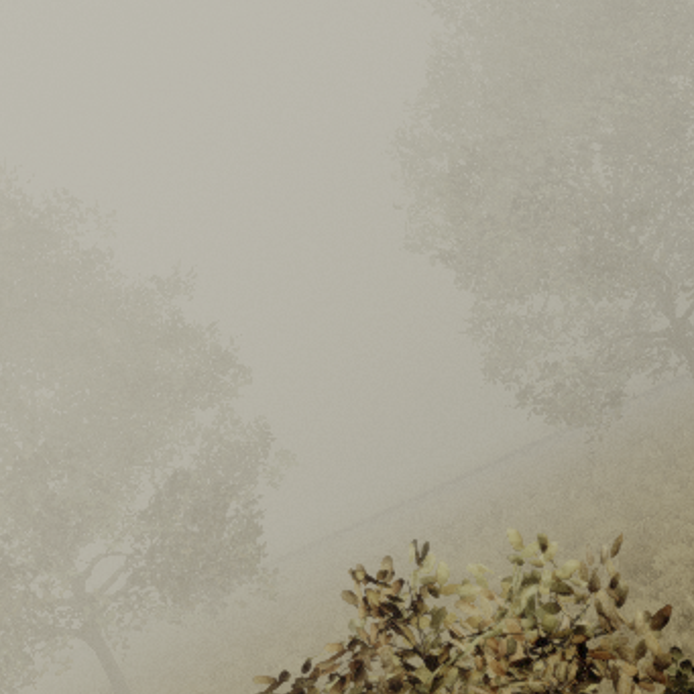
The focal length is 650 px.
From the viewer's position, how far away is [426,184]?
79.5ft

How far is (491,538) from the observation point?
17.6 metres

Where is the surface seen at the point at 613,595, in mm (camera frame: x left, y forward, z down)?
(-1163, 2701, 1079)

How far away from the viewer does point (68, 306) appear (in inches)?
830

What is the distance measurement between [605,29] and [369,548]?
21.3m

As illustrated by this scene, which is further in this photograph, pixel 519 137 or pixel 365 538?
pixel 365 538

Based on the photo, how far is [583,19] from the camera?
2081cm

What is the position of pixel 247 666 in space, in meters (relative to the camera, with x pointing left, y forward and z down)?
(2.38, 15.78, 7.85)

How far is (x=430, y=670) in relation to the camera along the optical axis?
363cm

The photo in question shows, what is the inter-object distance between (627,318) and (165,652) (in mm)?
22810

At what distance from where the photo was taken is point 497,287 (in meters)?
24.0

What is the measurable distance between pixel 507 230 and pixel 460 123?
256 inches

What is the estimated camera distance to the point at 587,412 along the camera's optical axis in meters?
23.8

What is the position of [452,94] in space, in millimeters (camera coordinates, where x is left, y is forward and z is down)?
(-4112, 24846, -9476)

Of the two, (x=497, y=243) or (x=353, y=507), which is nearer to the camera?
(x=497, y=243)

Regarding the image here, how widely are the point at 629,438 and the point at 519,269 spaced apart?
7433 millimetres

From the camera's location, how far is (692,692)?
3250 mm

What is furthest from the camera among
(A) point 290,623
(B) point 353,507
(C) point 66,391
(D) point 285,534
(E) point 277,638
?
(D) point 285,534

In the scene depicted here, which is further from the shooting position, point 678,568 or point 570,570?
point 678,568

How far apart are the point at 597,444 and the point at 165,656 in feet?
61.7

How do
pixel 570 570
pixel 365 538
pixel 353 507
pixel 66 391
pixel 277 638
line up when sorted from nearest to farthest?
pixel 570 570
pixel 277 638
pixel 66 391
pixel 365 538
pixel 353 507
